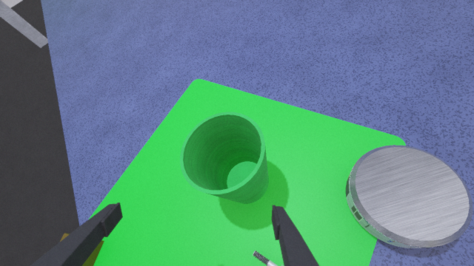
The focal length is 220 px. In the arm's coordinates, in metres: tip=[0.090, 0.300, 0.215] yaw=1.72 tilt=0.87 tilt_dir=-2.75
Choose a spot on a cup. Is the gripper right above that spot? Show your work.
Cup: at (227, 158)
Spot straight below the gripper: (252, 233)
Offset right in the picture: about -0.024 m
Offset up in the picture: about 0.077 m
Picture right, in the arm's axes = (cos(yaw), sin(yaw)) = (cos(1.72), sin(1.72)) = (-0.149, 0.989)
Picture up, in the arm's axes = (-sin(yaw), cos(yaw)) = (-0.989, -0.149)
Move = offset right * picture right + offset up * picture up = -0.024 * (-0.149, 0.989) + 0.077 * (-0.989, -0.149) = (-0.073, -0.035) m
New position = tip + move = (0.090, 0.300) + (-0.073, -0.035) = (0.017, 0.265) m
Distance to move = sqrt((-0.073)^2 + (-0.035)^2) = 0.081 m
Lined up (within 0.02 m)? 0.081 >= 0.02, so no
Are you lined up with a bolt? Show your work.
Bolt: at (264, 259)
Spot straight below the gripper: (252, 233)
Offset right in the picture: about 0.013 m
Offset up in the picture: about -0.023 m
Picture right, in the arm's axes = (cos(yaw), sin(yaw)) = (cos(1.72), sin(1.72)) = (-0.149, 0.989)
Picture up, in the arm's axes = (-sin(yaw), cos(yaw)) = (-0.989, -0.149)
Move = offset right * picture right + offset up * picture up = 0.013 * (-0.149, 0.989) + (-0.023) * (-0.989, -0.149) = (0.021, 0.016) m
New position = tip + move = (0.090, 0.300) + (0.021, 0.016) = (0.111, 0.316) m
Distance to move = sqrt(0.021^2 + 0.016^2) = 0.026 m
Lined up (within 0.02 m)? 0.026 >= 0.02, so no
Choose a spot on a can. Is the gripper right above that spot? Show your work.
Can: at (408, 197)
Spot straight below the gripper: (252, 233)
Offset right in the picture: about 0.137 m
Offset up in the picture: about 0.024 m
Picture right, in the arm's axes = (cos(yaw), sin(yaw)) = (cos(1.72), sin(1.72)) = (-0.149, 0.989)
Picture up, in the arm's axes = (-sin(yaw), cos(yaw)) = (-0.989, -0.149)
Move = offset right * picture right + offset up * picture up = 0.137 * (-0.149, 0.989) + 0.024 * (-0.989, -0.149) = (-0.044, 0.132) m
New position = tip + move = (0.090, 0.300) + (-0.044, 0.132) = (0.046, 0.432) m
Distance to move = sqrt((-0.044)^2 + 0.132^2) = 0.139 m
Lined up (within 0.02 m)? 0.139 >= 0.02, so no
